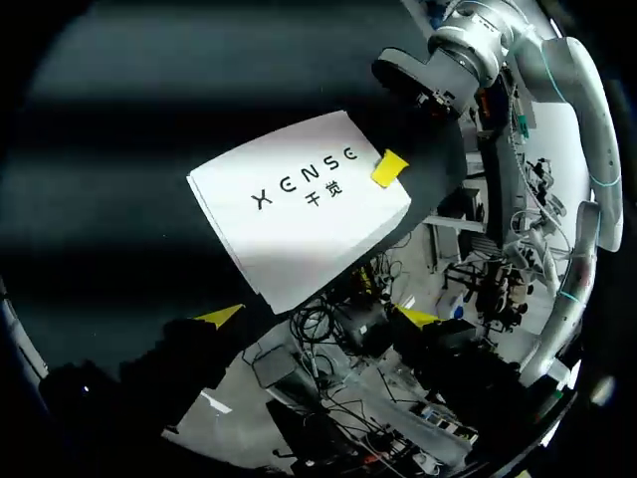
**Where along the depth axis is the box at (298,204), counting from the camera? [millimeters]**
Close to 179 millimeters.

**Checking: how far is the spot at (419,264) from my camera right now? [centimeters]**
The spot at (419,264) sits about 176 centimeters away.

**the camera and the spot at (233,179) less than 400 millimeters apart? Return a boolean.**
true

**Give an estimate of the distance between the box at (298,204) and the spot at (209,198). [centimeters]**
They're about 8 centimeters apart.

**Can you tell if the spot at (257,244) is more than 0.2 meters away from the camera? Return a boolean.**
false

